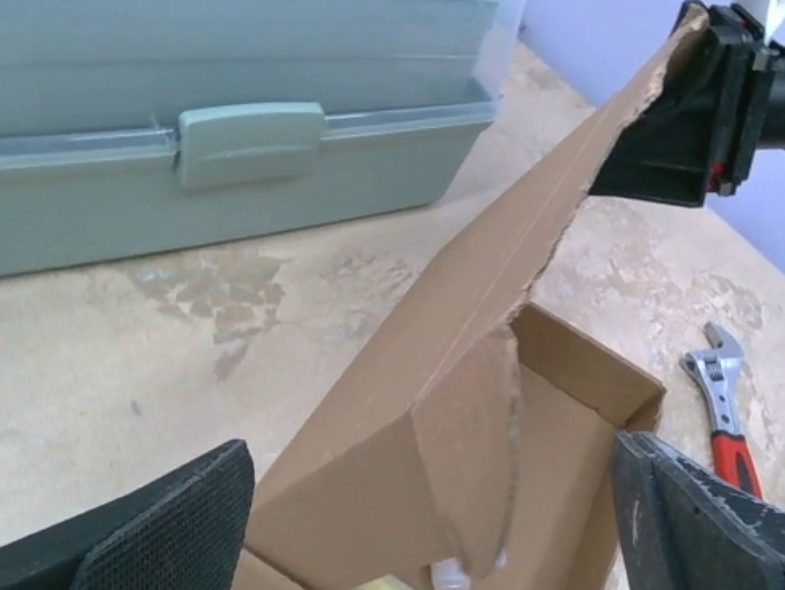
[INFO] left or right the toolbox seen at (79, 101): Left.
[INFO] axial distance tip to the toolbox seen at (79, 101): 26.6 centimeters.
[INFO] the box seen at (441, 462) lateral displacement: Left: 0.2 centimeters.
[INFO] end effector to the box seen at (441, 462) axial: 2.0 centimeters.
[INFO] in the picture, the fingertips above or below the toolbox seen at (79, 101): Below.
